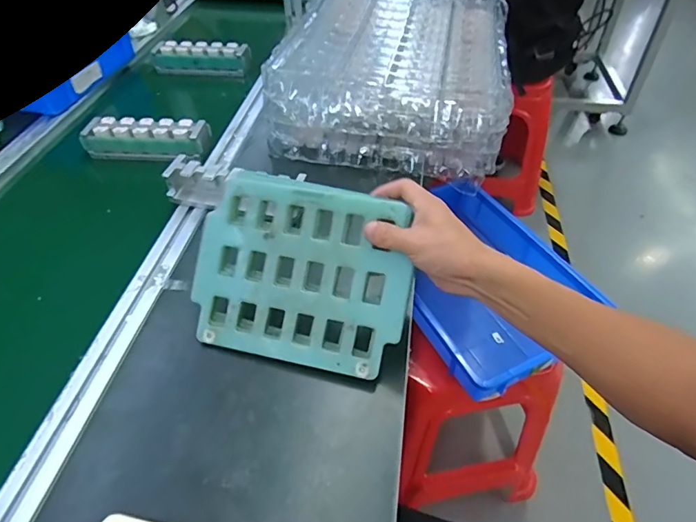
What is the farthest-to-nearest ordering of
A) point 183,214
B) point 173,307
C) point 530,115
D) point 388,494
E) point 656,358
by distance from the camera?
point 530,115
point 183,214
point 173,307
point 388,494
point 656,358

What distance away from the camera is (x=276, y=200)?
50.3cm

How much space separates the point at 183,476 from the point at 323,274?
225 millimetres

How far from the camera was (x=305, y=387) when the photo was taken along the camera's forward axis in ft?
1.533

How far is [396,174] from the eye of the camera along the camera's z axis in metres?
0.730

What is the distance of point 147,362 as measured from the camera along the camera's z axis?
0.498 meters

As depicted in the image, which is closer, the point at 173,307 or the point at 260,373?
the point at 260,373

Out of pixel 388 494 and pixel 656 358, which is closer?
pixel 656 358

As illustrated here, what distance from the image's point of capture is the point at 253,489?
1.332ft

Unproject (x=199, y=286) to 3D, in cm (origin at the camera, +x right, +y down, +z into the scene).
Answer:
(-16.1, 2.8, 51.2)

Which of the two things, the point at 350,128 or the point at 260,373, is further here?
the point at 350,128

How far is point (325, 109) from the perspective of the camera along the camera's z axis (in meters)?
0.687

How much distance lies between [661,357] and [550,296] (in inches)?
3.59

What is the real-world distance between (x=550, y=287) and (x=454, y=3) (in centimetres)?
78.5

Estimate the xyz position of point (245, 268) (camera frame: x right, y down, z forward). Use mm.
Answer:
(-110, 8, 506)

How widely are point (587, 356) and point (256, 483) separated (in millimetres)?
303

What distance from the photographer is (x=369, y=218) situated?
479mm

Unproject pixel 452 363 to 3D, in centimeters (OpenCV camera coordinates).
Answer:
(15.9, 15.6, 72.1)

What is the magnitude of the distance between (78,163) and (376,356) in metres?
0.668

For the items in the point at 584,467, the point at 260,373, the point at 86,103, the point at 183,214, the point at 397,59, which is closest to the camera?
the point at 260,373

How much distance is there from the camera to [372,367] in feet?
1.543

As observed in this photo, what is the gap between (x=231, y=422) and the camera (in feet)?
1.468

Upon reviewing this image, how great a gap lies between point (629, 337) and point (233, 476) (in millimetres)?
352
